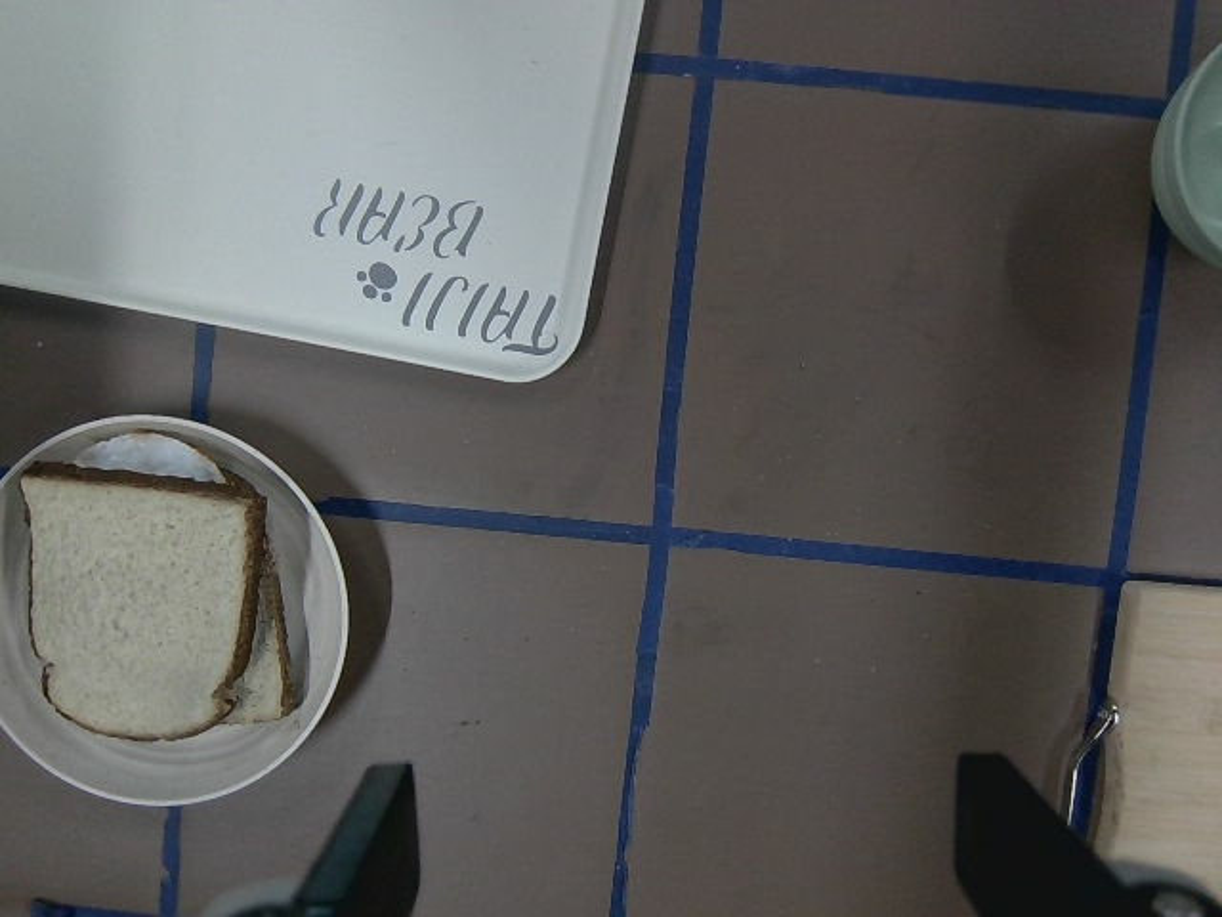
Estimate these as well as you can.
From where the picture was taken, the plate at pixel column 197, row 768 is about 47 cm away.
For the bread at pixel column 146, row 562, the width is 11 cm.
